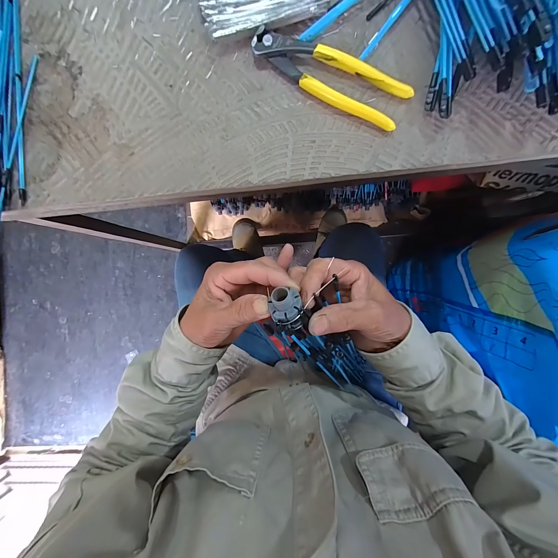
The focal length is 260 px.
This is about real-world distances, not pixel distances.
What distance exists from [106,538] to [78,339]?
115.6 centimetres

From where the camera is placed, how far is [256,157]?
28.2 cm

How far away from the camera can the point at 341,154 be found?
0.275 m

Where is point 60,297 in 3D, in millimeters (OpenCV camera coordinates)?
(-908, 75, 1097)

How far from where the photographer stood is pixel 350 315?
0.662 ft

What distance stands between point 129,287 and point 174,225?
0.314m

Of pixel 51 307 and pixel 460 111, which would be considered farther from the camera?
pixel 51 307

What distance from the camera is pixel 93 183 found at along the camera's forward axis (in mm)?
295

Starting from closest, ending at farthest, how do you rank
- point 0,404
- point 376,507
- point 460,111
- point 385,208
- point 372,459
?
point 376,507 < point 372,459 < point 460,111 < point 385,208 < point 0,404

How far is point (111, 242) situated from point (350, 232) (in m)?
1.000

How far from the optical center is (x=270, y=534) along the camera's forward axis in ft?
0.519

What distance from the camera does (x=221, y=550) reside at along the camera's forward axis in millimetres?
152

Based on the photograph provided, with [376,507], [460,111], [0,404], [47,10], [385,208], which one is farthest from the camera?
[0,404]

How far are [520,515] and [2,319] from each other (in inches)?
62.28

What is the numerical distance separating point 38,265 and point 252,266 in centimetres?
132.9

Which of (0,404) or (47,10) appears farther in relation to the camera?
(0,404)

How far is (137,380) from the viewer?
25.8 centimetres

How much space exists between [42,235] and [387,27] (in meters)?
1.356

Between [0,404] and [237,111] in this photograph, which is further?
[0,404]

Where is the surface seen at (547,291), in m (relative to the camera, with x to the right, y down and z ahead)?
(0.384, 0.017, 0.377)

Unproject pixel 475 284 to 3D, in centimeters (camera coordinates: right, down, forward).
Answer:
(38.5, 1.2, 51.8)

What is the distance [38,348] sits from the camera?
43.39 inches

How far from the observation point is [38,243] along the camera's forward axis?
1.094 m
